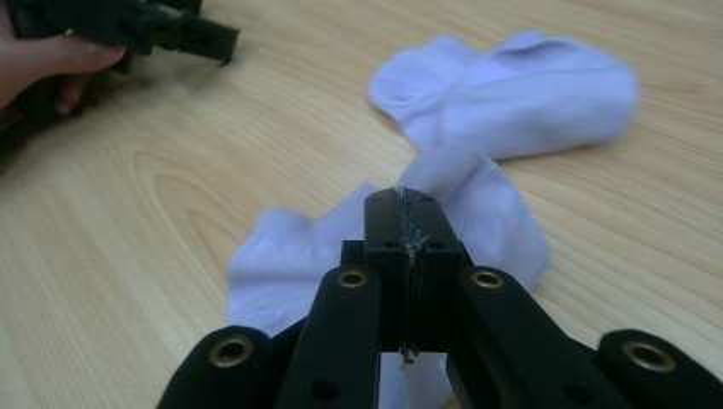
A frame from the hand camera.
By my estimate, the surface at (63, 264) is 194 mm from the camera.
The estimated depth of the surface at (618, 171) from the camera is 176 mm.
The camera sees the surface at (99, 253) at a depth of 195 mm.
distance from the surface at (659, 258) to the surface at (99, 253) is roughly 266 mm
